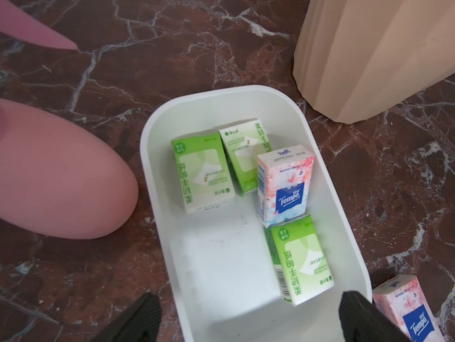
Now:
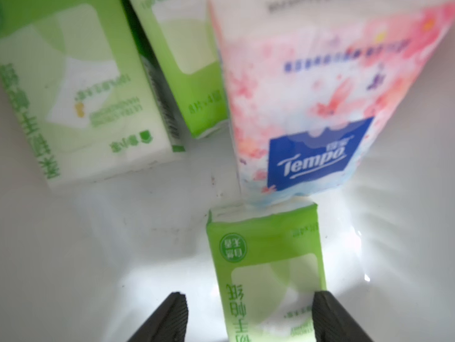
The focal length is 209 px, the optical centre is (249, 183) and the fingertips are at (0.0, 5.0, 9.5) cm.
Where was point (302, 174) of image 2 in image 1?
[286, 204]
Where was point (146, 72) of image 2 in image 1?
[229, 170]
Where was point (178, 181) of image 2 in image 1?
[226, 216]
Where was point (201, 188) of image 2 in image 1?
[236, 220]
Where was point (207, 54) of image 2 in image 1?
[251, 166]
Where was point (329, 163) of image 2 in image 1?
[295, 199]
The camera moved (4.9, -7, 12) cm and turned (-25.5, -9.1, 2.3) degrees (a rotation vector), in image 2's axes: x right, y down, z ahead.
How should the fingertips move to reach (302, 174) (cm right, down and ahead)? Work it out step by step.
Match in image 1: (286, 204)
Lens distortion: small
With the camera's turn undone = (286, 204) rotated by (25.5, 9.1, -2.3) degrees = (324, 104)
Shift in y = 104 − 174 = -70 px
Pixels from centre = 104 − 183 = -79 px
Depth = (focal length × move down − pixels from centre × move ahead) / shift = (209 × (-7) − (-79) × 12) / (-70) = (-1463 − (-948)) / (-70) = -515 / (-70) = 7.4 cm
Right of the camera = (x − centre x) × depth / focal length = (302 − 249) × 7.4 / 209 = 1.9 cm
Down from the camera = (y − centre y) × depth / focal length = (174 − 183) × 7.4 / 209 = -0.3 cm
From the fingertips = (right, down, depth) − fingertips = (1.9, -0.3, 7.4) − (0.0, 5.0, 9.5) = (1.9, -5.3, -2.1) cm
Between the fingers? no
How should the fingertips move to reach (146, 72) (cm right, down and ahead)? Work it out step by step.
Match in image 1: (229, 170)
Lens distortion: small
With the camera's turn undone = (229, 170) rotated by (25.5, 9.1, -2.3) degrees = (260, 67)
Shift in x = 260 − 146 = 114 px
Pixels from centre = 260 − 249 = 11 px
Depth = (focal length × move right − pixels from centre × move ahead) / shift = (209 × 4.9 − 11 × 12) / 114 = (1024.1 − 132) / 114 = 892.1 / 114 = 7.8 cm
Right of the camera ≈ -3.8 cm
Down from the camera ≈ -3.9 cm
From the fingertips = (right, down, depth) − fingertips = (-3.8, -3.9, 7.8) − (0.0, 5.0, 9.5) = (-3.8, -8.9, -1.7) cm
Between the fingers? no
